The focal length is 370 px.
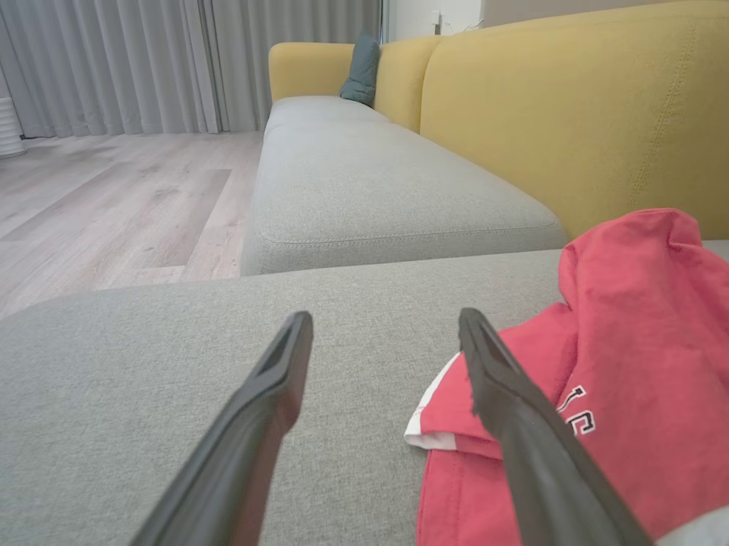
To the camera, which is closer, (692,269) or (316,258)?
(692,269)

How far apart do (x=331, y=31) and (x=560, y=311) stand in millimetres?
3692

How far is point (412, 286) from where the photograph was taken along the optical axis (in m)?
0.360

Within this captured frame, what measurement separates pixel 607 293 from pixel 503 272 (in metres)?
0.179

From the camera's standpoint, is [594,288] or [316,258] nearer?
[594,288]

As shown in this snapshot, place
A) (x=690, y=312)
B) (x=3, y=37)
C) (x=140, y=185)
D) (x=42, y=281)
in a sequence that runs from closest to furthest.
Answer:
(x=690, y=312) < (x=42, y=281) < (x=140, y=185) < (x=3, y=37)

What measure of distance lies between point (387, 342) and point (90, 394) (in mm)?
202

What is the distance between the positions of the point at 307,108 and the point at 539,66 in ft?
4.473

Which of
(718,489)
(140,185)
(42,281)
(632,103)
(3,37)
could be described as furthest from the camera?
(3,37)

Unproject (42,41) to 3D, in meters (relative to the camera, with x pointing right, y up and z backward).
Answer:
(-2.481, 1.790, -2.896)

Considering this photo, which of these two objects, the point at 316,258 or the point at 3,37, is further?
the point at 3,37

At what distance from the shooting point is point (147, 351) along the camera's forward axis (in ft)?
0.924

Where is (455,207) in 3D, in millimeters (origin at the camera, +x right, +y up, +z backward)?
(156, 112, -631)

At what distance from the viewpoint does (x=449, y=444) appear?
18.5 centimetres

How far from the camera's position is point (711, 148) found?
1.736 feet

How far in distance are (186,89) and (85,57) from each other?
30.06 inches

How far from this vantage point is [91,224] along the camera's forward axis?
1.496m

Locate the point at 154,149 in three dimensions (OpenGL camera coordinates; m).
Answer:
(-1.498, 0.882, -2.732)

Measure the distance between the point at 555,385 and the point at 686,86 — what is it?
0.578 meters

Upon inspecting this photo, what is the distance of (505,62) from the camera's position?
2.923ft

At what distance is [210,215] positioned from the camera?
5.200ft

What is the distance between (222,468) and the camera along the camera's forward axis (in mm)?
61

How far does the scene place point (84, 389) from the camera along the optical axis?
0.812 ft
